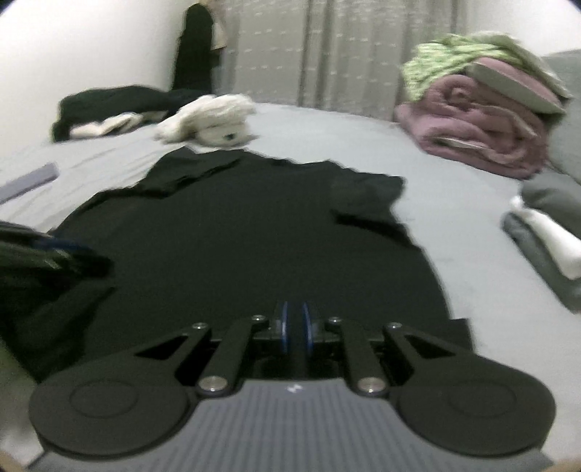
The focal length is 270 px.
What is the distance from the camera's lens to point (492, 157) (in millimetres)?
683

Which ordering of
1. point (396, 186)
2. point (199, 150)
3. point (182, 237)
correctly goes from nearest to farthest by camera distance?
point (182, 237)
point (396, 186)
point (199, 150)

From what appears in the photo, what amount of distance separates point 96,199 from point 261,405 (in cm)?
36.3

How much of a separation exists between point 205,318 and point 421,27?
2.620 m

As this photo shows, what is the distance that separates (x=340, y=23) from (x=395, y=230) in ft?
7.740

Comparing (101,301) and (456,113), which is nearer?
(101,301)

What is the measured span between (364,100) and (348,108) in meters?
0.166

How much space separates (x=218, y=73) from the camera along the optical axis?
2235 millimetres

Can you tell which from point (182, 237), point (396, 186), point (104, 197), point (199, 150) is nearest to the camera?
point (182, 237)

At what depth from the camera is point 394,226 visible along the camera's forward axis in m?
0.288

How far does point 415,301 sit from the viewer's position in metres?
0.202

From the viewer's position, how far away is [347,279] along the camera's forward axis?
0.725 ft

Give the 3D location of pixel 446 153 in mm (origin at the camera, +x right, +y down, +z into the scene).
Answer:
(487, -278, 728)

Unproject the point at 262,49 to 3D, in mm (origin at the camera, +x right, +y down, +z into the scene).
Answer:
(-275, -1743, 2002)

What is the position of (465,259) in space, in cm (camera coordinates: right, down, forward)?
(20.2, 2.2, 27.0)

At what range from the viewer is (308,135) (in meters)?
0.710

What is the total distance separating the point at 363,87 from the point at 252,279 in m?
2.352

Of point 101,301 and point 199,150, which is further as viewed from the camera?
point 199,150

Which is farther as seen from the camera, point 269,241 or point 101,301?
point 269,241

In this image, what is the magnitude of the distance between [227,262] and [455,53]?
109.0 cm

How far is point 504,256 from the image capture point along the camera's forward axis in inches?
11.09

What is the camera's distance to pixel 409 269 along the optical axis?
237 mm

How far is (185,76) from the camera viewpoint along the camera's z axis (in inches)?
80.04
